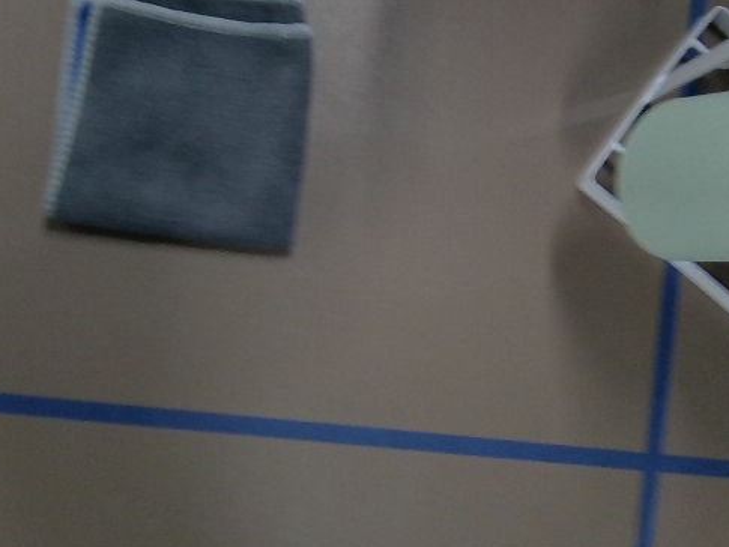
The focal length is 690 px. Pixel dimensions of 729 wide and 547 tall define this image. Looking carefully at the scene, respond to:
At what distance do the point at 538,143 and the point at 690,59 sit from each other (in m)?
0.105

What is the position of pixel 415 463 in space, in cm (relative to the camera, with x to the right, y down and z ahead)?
(2.7, 10.0, 37.0)

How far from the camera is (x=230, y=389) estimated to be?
14.05 inches

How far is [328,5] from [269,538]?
0.284m

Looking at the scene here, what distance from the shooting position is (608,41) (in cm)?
39.9

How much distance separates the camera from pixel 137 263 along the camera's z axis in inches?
13.87

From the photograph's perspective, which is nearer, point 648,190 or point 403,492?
point 648,190

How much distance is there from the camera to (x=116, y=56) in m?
0.348

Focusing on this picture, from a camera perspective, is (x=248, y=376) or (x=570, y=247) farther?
(x=570, y=247)

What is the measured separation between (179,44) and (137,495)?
0.231 meters

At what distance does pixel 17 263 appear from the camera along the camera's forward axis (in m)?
0.343

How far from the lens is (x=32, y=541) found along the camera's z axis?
13.31 inches

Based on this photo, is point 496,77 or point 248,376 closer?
point 248,376

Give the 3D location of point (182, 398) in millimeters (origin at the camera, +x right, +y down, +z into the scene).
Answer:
(-93, 64, 353)

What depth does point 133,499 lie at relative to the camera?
34.7 cm

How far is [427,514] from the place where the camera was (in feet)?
1.214

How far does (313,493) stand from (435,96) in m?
0.222

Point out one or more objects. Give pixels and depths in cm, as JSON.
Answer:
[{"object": "white cup rack", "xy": [601, 179], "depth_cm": 39.4}]
